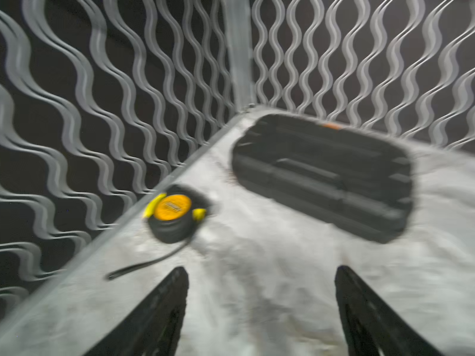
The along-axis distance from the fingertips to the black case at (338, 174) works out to 16 cm.
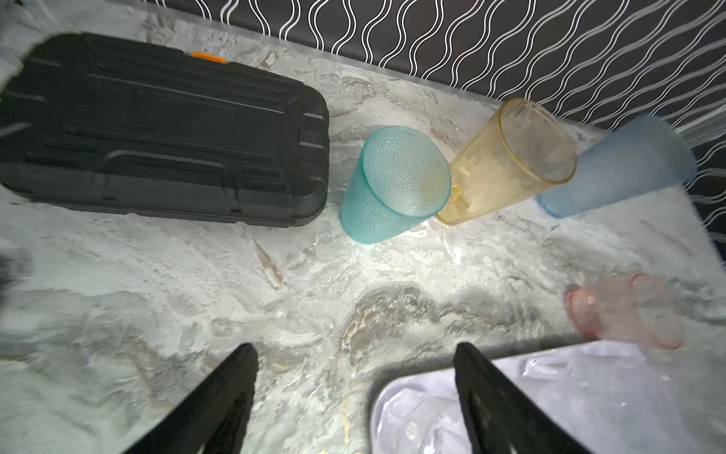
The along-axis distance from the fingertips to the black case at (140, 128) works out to 15 cm.
